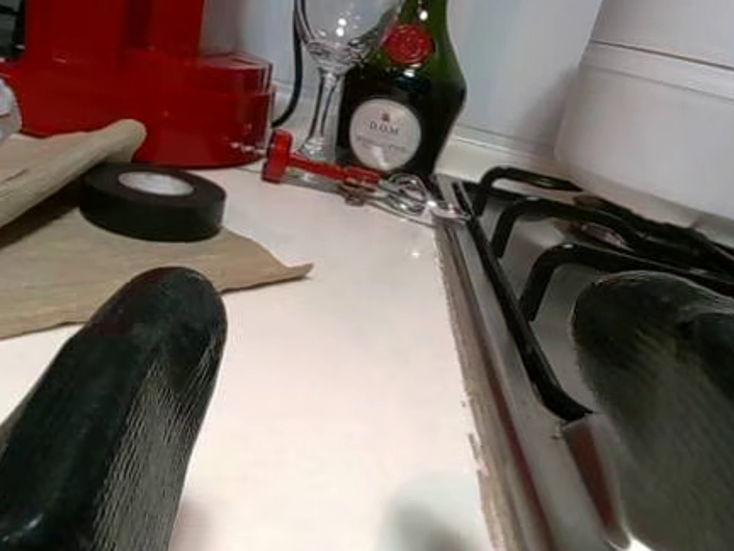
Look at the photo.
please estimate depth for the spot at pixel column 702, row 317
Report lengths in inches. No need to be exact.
3
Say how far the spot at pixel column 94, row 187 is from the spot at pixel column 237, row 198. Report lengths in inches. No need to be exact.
5
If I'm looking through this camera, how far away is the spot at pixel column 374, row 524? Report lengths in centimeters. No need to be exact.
17
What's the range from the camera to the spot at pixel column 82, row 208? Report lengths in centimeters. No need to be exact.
32
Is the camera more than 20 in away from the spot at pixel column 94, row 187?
Nope
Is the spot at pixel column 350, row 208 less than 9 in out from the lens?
Nope
